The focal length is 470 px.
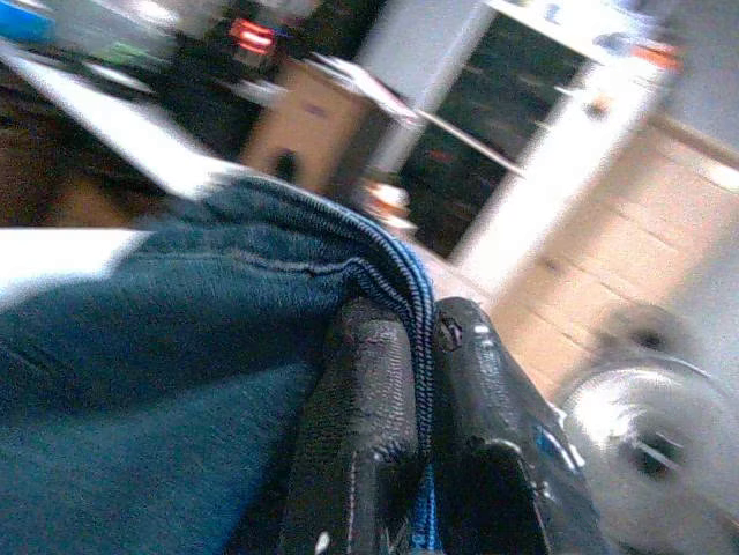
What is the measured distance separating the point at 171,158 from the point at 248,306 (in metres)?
0.957

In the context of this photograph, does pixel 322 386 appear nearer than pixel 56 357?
Yes

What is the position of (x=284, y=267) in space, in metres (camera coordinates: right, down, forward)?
(-0.020, -0.003, 0.103)

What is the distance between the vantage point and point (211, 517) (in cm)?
8.2

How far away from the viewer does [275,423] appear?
3.57 inches

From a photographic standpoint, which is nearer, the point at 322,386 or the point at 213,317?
the point at 322,386

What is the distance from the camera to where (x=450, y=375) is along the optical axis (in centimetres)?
7.0

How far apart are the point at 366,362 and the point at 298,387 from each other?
0.033 meters

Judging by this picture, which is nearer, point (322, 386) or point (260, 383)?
point (322, 386)

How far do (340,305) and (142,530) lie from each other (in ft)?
0.177

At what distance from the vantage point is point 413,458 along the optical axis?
61 mm

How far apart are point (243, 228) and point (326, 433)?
64 mm

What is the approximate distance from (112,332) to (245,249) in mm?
34

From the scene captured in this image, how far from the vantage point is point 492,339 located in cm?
7.5

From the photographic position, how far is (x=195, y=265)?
10.6 cm

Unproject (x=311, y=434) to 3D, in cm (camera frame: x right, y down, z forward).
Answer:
(-0.9, 2.1, 6.5)

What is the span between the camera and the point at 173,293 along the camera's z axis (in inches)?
3.98

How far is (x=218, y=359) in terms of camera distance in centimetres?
10.2

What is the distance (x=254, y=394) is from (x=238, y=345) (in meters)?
0.012

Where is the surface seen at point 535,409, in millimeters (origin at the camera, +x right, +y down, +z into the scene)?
(22, 18, 64)

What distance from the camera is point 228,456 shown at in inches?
3.41
